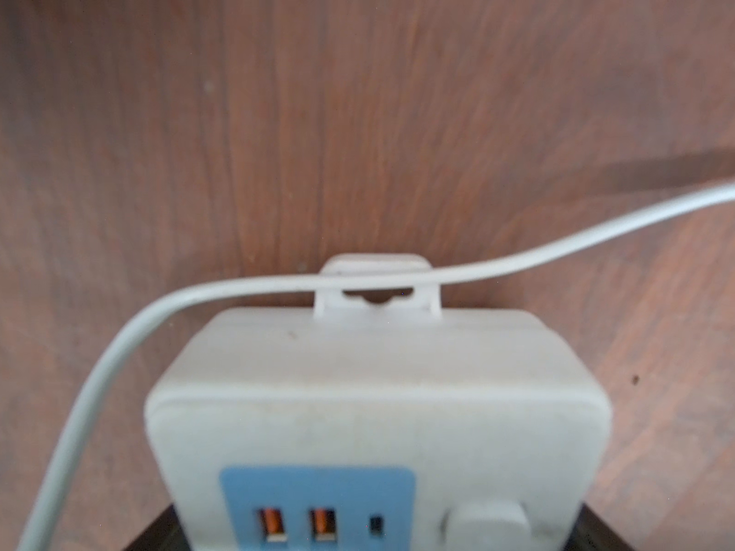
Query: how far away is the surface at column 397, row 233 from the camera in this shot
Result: 0.067 meters
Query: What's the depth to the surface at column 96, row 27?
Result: 0.053 meters
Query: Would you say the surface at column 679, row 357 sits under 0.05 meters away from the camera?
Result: no
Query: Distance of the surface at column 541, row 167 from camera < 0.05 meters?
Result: no
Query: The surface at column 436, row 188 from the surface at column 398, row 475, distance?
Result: 0.054 meters
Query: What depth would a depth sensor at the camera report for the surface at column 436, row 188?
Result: 0.063 meters
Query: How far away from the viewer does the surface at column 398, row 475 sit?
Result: 0.060 meters
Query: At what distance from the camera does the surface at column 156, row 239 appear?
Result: 0.068 meters
